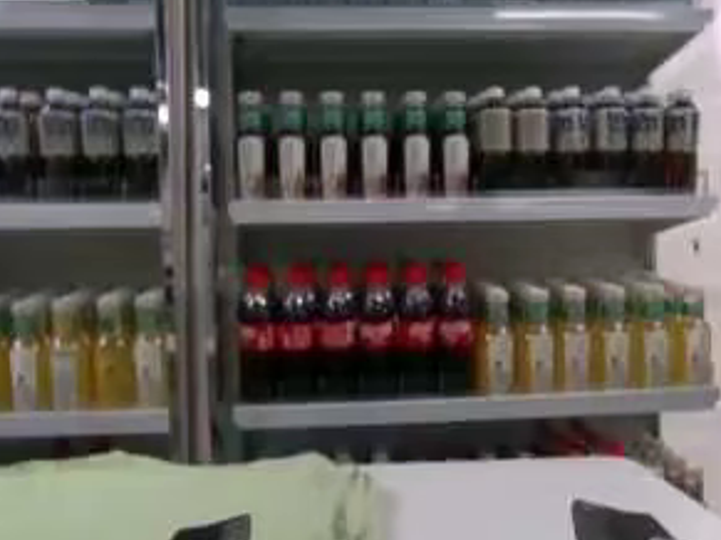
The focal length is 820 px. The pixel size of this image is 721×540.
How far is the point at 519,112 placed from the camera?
3.838 ft

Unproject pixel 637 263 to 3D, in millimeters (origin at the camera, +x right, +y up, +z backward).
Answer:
(448, 9, -1313)

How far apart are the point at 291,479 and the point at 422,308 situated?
0.58m

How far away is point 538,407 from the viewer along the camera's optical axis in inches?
44.46

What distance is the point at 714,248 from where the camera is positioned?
152.0cm

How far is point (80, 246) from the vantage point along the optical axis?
1185 mm

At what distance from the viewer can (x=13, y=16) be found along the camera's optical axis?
1.12 meters

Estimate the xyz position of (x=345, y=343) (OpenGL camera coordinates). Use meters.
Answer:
(-0.019, -0.100, -1.104)

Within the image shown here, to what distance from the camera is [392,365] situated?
1138 mm

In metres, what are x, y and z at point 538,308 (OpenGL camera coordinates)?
(0.248, -0.054, -1.131)

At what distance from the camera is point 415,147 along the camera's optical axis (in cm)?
113.9

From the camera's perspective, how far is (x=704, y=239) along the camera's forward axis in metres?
1.52

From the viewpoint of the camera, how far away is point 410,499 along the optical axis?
0.55 metres

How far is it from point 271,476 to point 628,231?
2.946 feet
